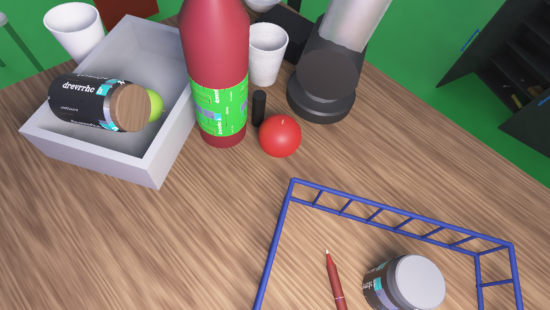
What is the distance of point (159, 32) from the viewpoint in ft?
1.901

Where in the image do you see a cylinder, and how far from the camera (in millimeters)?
(258, 107), 515 millimeters

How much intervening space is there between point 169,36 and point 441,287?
2.009 feet

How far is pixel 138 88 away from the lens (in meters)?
0.445

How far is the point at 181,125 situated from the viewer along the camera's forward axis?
497 millimetres

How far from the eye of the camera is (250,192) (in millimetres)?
497

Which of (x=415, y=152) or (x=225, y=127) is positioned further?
(x=415, y=152)

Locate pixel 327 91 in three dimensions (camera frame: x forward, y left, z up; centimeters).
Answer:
(51.7, -9.4, 11.3)

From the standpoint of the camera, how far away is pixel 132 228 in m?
0.447

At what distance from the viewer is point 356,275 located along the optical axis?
0.446 m

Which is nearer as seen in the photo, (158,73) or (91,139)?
(91,139)

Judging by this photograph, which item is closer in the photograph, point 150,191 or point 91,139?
point 150,191

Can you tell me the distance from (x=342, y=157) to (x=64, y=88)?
0.468m

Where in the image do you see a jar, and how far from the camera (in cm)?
(99, 102), 41.5 cm

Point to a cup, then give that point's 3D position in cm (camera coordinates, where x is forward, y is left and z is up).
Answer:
[74, 22], at (56.2, 38.7, 25.5)

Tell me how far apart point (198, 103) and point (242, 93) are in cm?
6.9

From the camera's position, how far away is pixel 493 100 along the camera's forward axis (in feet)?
6.666

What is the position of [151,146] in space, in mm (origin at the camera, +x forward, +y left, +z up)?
(437, 185, 13)

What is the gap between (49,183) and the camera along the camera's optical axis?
18.43 inches

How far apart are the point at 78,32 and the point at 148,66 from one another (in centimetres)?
13.3
